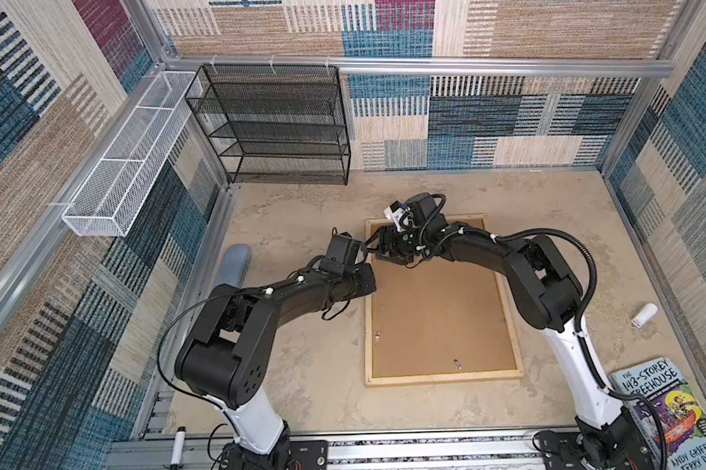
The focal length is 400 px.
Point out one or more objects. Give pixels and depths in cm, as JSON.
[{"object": "black wire mesh shelf", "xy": [266, 125], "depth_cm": 113.0}, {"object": "small white cylinder", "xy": [649, 311], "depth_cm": 90.9}, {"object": "colourful treehouse book", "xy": [695, 443], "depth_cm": 74.4}, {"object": "white wire mesh basket", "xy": [112, 199], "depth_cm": 72.0}]
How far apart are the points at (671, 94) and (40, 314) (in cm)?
135.0
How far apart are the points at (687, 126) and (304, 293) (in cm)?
92.4
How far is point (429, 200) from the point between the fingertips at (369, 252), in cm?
23.5
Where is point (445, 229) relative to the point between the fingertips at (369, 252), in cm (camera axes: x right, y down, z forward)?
17.2, -6.4, -16.6
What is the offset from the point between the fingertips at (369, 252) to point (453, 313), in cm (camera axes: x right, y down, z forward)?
20.3, 13.8, -6.3
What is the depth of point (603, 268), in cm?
102.0
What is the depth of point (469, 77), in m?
1.037
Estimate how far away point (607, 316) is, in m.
0.935
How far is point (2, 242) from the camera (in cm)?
56.8
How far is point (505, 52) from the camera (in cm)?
98.1
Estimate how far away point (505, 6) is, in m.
0.887
